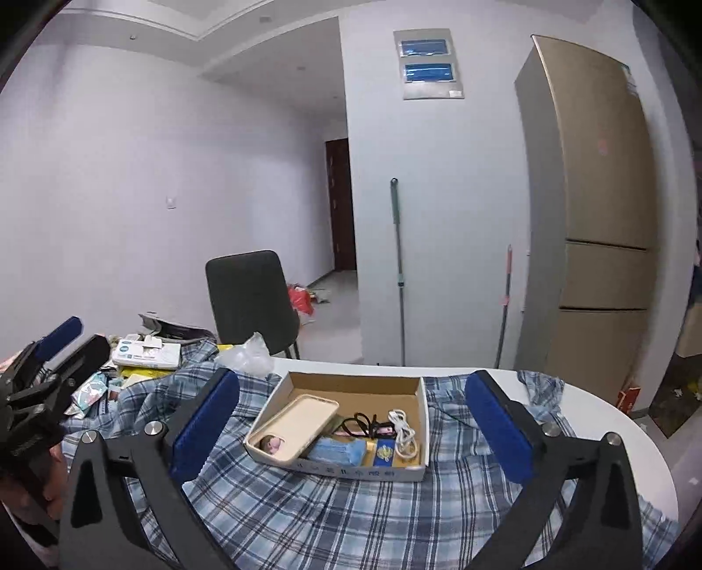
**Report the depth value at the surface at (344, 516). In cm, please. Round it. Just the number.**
24

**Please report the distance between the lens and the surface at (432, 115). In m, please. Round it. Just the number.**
1.13

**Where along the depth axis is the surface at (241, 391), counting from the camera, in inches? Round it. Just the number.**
17

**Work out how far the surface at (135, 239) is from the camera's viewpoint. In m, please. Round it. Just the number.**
1.29

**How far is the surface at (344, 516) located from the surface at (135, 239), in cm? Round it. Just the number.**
183

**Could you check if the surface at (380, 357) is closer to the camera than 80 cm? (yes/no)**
no

